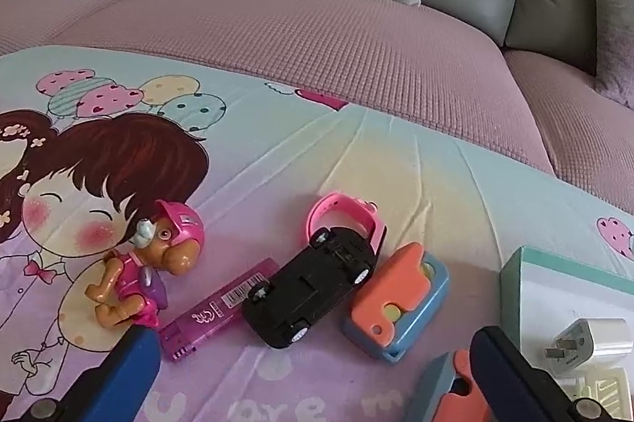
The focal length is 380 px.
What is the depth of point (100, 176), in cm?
24.0
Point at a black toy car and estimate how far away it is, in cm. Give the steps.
Location: (281, 308)
Endpoints: (256, 332), (362, 236)
Size in pixels = √((362 − 256)² + (332 − 236)²) = 143 px
Real size ≈ 7.5 cm
Depth = focal length × real size / size in pixels = 380 × 7.5 / 143 = 19.9 cm
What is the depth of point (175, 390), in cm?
16.7
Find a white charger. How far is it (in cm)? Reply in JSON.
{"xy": [590, 342], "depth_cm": 16.5}
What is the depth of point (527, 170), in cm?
33.5
